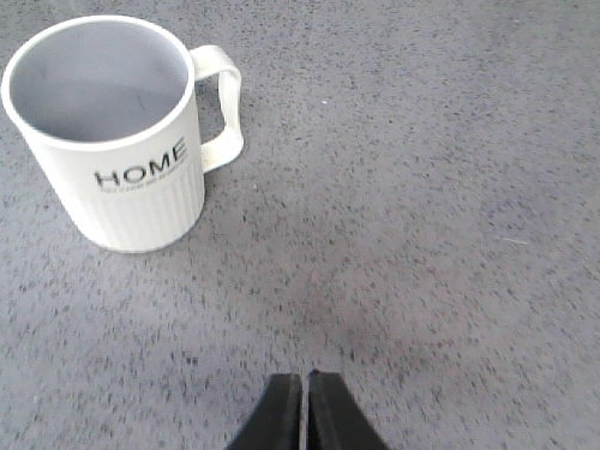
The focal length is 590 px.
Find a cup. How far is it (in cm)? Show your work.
Pixel: (99, 101)
Edges: (45, 174), (231, 61)
Size in pixels = sqrt((231 - 45)**2 + (174 - 61)**2) = 218 px
Physical size ~ 10.6 cm
Distance = focal length * physical size / size in pixels = 590 * 10.6 / 218 = 28.7 cm
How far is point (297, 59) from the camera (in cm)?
41.0
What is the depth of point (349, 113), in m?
0.390
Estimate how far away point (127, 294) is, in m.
0.319
